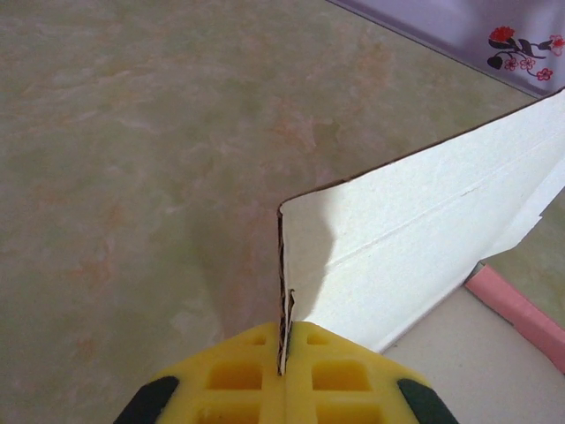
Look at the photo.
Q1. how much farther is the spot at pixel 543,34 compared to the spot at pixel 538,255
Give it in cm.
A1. Measured from the camera, the spot at pixel 543,34 sits behind the spot at pixel 538,255 by 20.7 cm.

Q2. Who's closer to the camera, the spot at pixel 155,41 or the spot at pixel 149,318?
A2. For the spot at pixel 155,41 versus the spot at pixel 149,318, closer to the camera is the spot at pixel 149,318.

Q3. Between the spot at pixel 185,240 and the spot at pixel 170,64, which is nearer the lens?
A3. Of the spot at pixel 170,64 and the spot at pixel 185,240, the lower depth value goes to the spot at pixel 185,240.

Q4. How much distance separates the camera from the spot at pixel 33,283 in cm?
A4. The scene depth at the spot at pixel 33,283 is 21.8 cm.

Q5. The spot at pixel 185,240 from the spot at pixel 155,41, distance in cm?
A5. In the real scene, the spot at pixel 185,240 and the spot at pixel 155,41 are separated by 26.8 cm, point to point.

